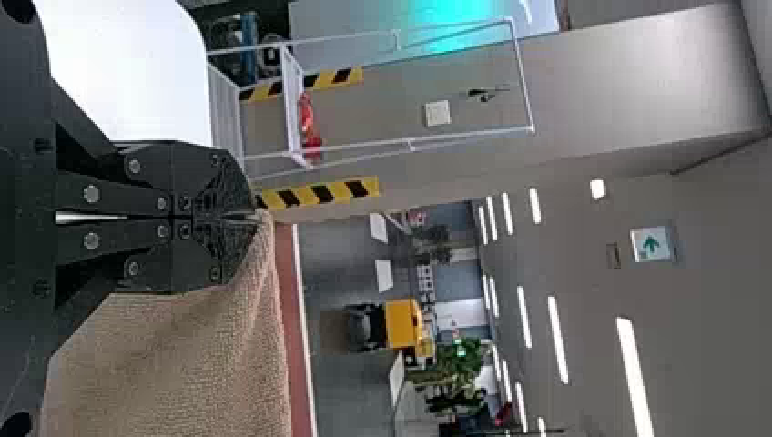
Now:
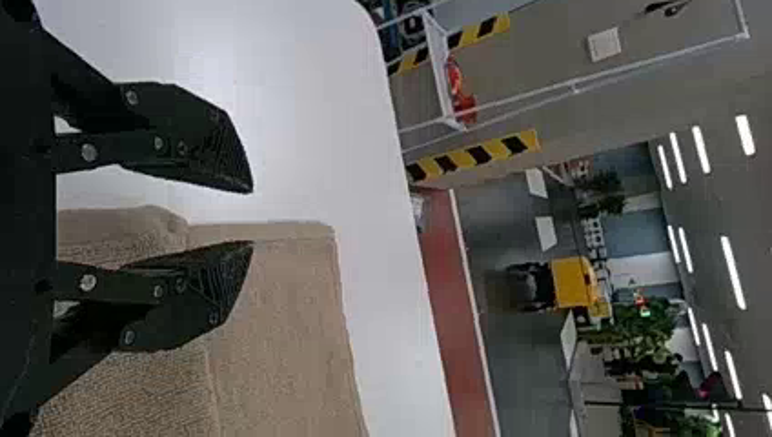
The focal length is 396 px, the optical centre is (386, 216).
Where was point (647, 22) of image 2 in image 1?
[469, 103]
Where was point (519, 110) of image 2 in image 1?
[363, 157]
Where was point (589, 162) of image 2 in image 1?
[426, 215]
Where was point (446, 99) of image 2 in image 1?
[295, 134]
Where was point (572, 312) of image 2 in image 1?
[402, 352]
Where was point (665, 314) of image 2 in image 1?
[476, 353]
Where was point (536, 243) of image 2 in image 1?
[373, 285]
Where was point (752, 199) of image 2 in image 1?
[538, 258]
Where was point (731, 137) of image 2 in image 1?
[526, 206]
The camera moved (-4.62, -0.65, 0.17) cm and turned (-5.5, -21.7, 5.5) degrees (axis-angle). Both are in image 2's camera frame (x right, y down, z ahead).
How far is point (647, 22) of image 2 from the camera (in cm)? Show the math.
In image 1: (469, 103)
Lens distortion: small
Corrected for the turn = (469, 103) rotated by (5.5, 21.7, -5.5) degrees = (639, 19)
Disparity in x = 639 - 647 = -8 px, too small to triangulate
Depth by eye ≈ 168.1 cm
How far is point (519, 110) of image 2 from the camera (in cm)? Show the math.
In image 1: (363, 157)
Lens distortion: small
Corrected for the turn = (363, 157) rotated by (5.5, 21.7, -5.5) degrees = (510, 108)
Disparity in x = 510 - 519 = -9 px, too small to triangulate
Depth by eye ≈ 189.7 cm
